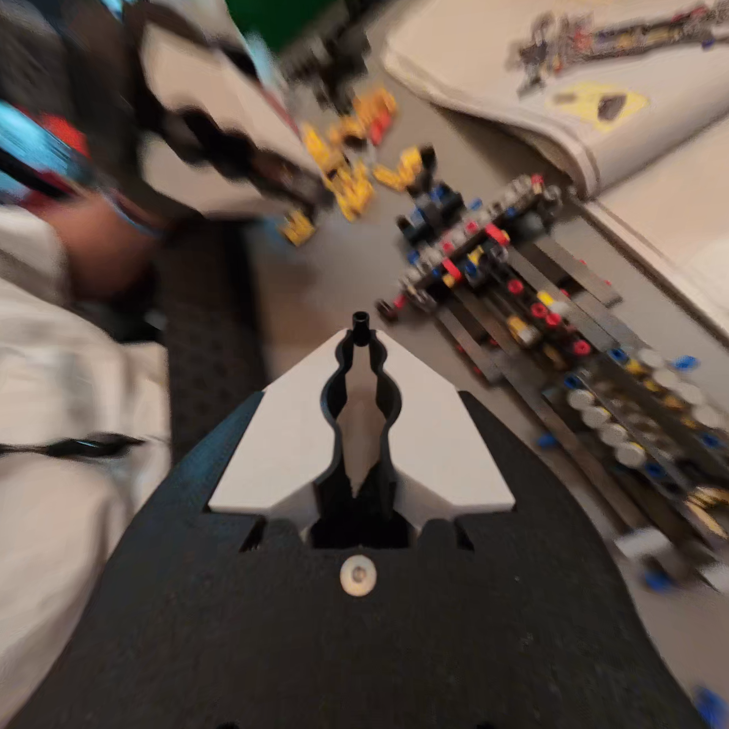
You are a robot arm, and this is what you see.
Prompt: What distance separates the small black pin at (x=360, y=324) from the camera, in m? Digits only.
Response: 0.141

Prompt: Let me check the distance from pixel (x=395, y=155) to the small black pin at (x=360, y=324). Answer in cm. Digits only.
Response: 18.1

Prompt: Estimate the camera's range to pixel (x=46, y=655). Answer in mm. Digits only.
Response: 182

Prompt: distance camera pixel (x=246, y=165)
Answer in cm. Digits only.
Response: 18.4

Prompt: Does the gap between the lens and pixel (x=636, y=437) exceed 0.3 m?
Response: No.

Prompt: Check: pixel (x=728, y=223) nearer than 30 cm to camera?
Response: Yes.

